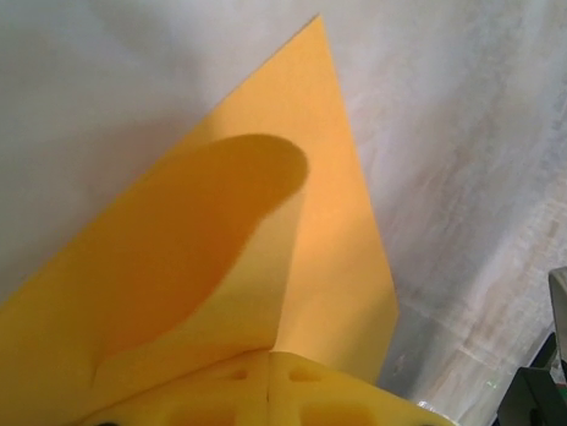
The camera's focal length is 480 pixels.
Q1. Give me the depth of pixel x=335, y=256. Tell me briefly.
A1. The range from the camera to pixel x=335, y=256 is 10.3 cm.

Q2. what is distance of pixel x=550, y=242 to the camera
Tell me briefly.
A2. Pixel x=550, y=242 is at a depth of 29.7 cm.

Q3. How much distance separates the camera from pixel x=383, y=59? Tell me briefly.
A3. The distance from the camera to pixel x=383, y=59 is 8.9 cm.

